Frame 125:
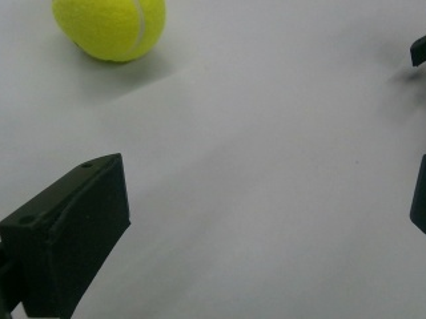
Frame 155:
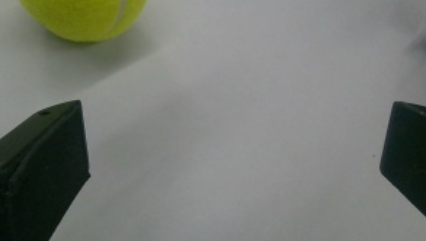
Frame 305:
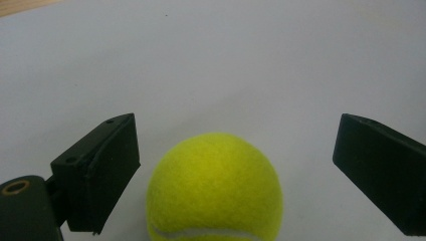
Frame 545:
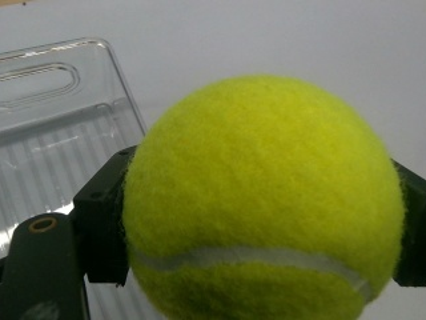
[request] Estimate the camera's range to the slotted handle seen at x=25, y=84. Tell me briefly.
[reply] Depth: 0.221 meters.
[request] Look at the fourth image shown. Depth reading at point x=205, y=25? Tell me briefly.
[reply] Looks like 0.282 meters.
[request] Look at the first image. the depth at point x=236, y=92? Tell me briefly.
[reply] About 0.222 meters from the camera.
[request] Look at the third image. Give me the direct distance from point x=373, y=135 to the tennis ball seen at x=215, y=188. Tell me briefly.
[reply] About 0.061 meters, straight-line.
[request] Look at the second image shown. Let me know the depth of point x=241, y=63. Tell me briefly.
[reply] Roughly 0.208 meters.
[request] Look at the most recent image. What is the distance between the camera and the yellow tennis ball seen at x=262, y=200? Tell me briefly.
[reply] Around 0.052 meters.
